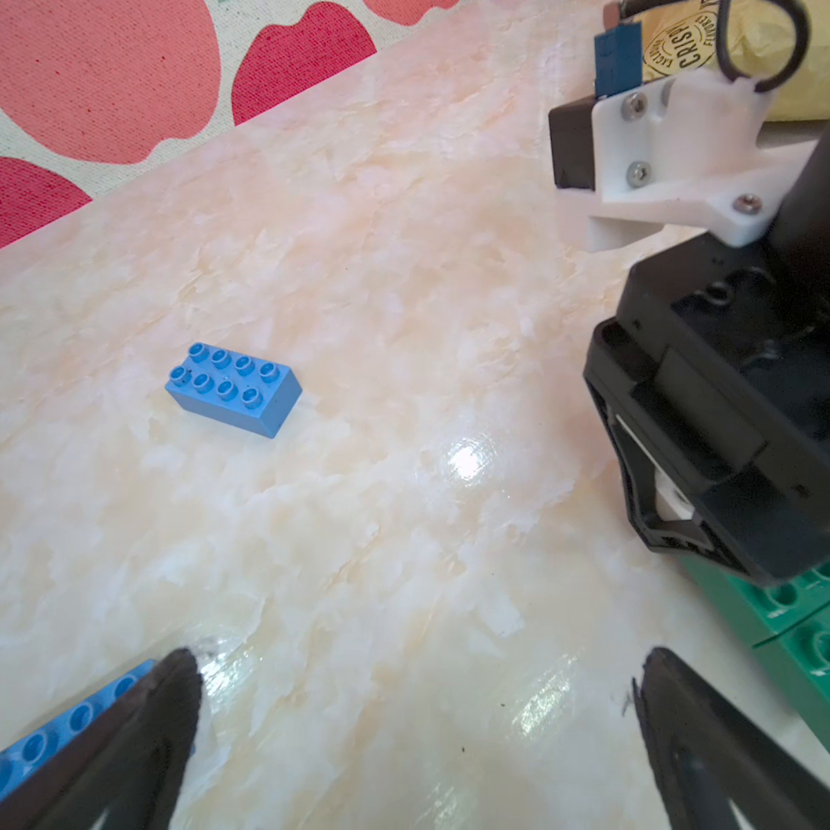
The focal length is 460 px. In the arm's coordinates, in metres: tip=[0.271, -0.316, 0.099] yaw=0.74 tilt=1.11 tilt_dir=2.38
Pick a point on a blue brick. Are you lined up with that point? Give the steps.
Blue brick: pixel (231, 387)
Going straight down, the gripper lands at: (458, 713)
Offset right in the image ≈ -0.108 m
Offset up in the image ≈ 0.131 m
Image right, in the arm's axes = (cos(yaw), sin(yaw)) = (cos(0.74), sin(0.74)) = (0.738, 0.674)
Image up, in the arm's axes = (-sin(yaw), cos(yaw)) = (-0.674, 0.738)
Move = offset right × image right + offset up × image up = -0.108 × (0.738, 0.674) + 0.131 × (-0.674, 0.738) = (-0.168, 0.024) m
New position = tip + move = (0.271, -0.316) + (-0.168, 0.024) = (0.103, -0.292) m
Distance to move = √((-0.168)² + 0.024²) = 0.170 m
Lined up (within 0.02 m)? 0.170 ≥ 0.02, so no
